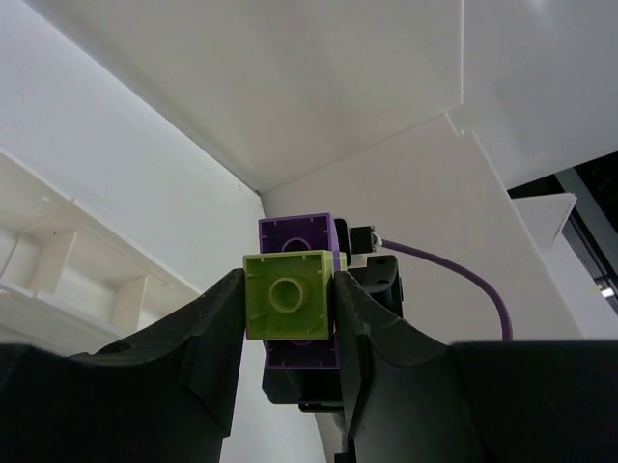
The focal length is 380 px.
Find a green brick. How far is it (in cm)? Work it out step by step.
Position in the image: (286, 291)
Edge pixels: (288, 253), (290, 339)
Size in the image = √((290 − 288)² + (339 − 253)²) = 86 px
Real size ≈ 3.1 cm
Distance = focal length × real size ÷ size in the image = 380 × 3.1 ÷ 86 = 13.7 cm
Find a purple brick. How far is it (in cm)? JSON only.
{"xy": [319, 354], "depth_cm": 15.3}
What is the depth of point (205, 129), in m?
0.74
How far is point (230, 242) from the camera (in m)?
0.71
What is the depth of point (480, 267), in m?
0.78
